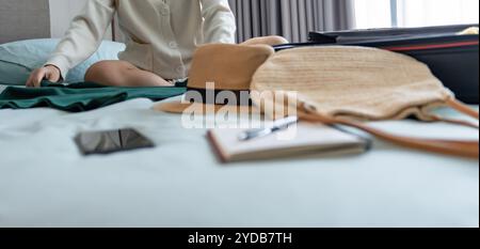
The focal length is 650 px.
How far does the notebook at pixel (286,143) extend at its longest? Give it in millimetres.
198
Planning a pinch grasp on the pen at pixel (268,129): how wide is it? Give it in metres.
0.009
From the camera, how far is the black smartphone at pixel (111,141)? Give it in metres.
0.911
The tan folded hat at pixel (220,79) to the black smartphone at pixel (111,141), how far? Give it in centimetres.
32.0
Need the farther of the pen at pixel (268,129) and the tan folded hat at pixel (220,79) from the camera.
tan folded hat
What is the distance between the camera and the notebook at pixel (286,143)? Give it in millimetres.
811
